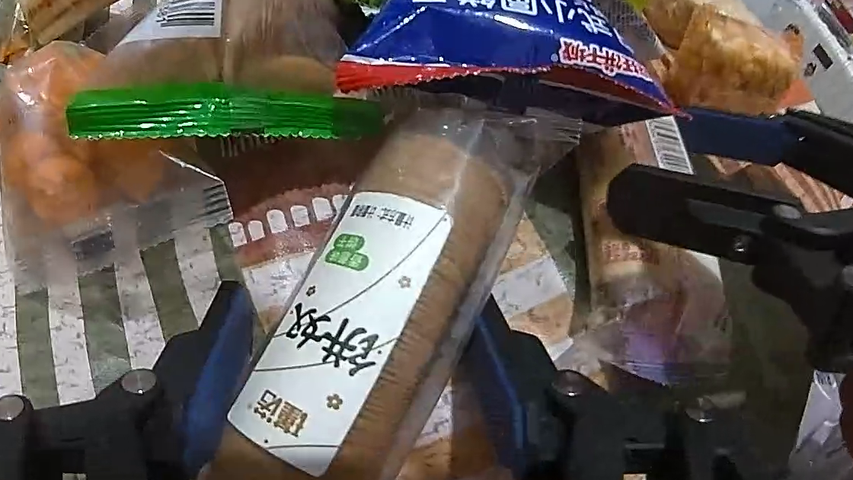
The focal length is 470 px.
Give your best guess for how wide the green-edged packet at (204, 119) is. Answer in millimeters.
14mm
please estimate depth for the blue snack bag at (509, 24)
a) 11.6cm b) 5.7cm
a
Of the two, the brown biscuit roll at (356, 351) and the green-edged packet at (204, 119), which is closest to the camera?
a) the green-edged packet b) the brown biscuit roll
b
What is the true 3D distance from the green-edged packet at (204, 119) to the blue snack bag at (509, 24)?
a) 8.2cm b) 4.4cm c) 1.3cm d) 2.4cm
a
